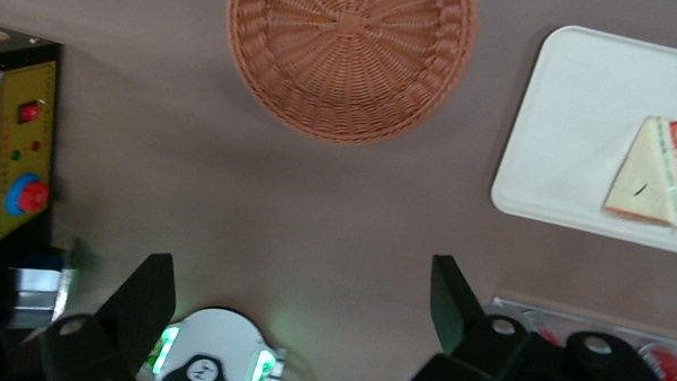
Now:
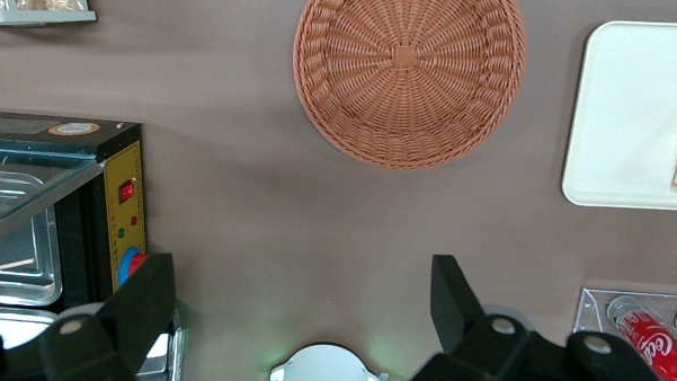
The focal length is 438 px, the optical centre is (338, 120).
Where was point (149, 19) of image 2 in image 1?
out of view
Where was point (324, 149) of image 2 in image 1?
[253, 107]
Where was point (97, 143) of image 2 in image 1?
out of view
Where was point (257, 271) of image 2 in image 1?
[165, 222]
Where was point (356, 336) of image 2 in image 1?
[259, 307]
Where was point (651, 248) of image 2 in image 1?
[569, 268]
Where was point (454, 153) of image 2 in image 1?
[382, 134]
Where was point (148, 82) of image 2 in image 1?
[74, 0]
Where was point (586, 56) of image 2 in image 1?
[539, 58]
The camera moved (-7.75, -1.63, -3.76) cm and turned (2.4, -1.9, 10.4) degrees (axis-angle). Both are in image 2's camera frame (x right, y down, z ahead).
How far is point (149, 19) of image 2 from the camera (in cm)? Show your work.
In image 1: out of view, so can't triangulate
Estimated depth: about 61.4 cm
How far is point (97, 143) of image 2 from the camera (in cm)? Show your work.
In image 1: out of view, so can't triangulate
Estimated depth: about 54.3 cm
